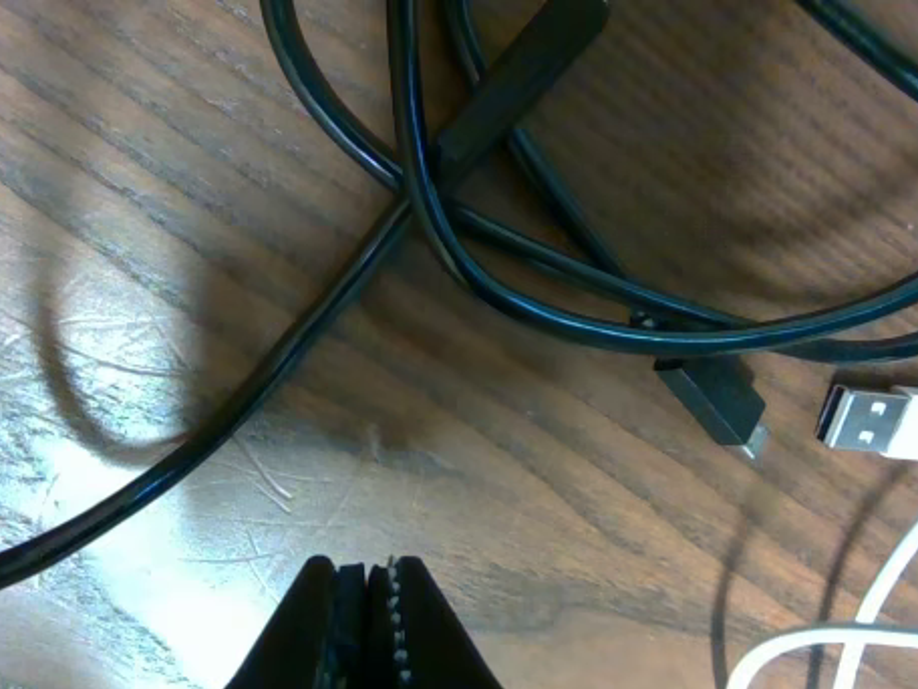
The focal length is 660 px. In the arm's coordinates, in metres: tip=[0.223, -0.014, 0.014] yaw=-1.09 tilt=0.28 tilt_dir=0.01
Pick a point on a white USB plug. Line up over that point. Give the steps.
White USB plug: at (908, 424)
Going straight down, the gripper lands at: (340, 513)
Gap right in the picture ≈ 0.108 m
Gap up in the picture ≈ 0.017 m
Picture right, in the arm's axes = (cos(yaw), sin(yaw)) = (cos(-1.09), sin(-1.09)) = (0.462, -0.887)
Picture up, in the arm's axes = (-sin(yaw), cos(yaw)) = (0.887, 0.462)
Move = gap right · picture right + gap up · picture up = 0.108 · (0.462, -0.887) + 0.017 · (0.887, 0.462) = (0.065, -0.088) m
New position = tip + move = (0.223, -0.014) + (0.065, -0.088) = (0.288, -0.102) m
Length of the move = √(0.065² + (-0.088)²) = 0.109 m
Lined up already (within 0.02 m)? 0.109 ≥ 0.02, so no
